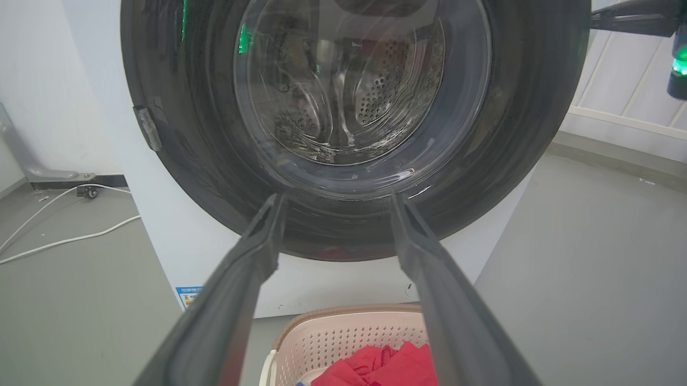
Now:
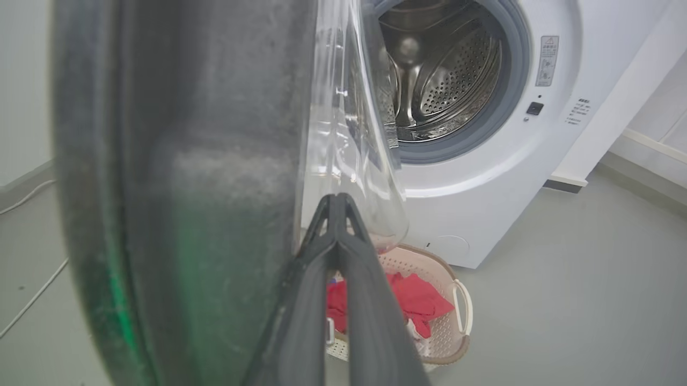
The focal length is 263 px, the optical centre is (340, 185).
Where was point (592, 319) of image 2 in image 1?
[597, 310]
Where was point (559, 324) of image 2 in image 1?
[571, 330]
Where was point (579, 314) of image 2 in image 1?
[584, 309]
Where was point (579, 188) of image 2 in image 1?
hidden
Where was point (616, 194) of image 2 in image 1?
[556, 164]
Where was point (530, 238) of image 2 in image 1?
[503, 234]
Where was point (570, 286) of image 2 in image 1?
[561, 278]
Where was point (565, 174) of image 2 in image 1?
hidden
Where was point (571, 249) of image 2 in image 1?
[544, 234]
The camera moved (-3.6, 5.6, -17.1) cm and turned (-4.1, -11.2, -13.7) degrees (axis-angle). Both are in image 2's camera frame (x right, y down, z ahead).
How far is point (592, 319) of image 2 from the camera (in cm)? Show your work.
Match in image 1: (597, 310)
Lens distortion: too large to triangulate
Depth by eye ~ 68.5 cm
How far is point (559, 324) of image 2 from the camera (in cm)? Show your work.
Match in image 1: (571, 330)
Lens distortion: too large to triangulate
Depth by eye ~ 66.2 cm
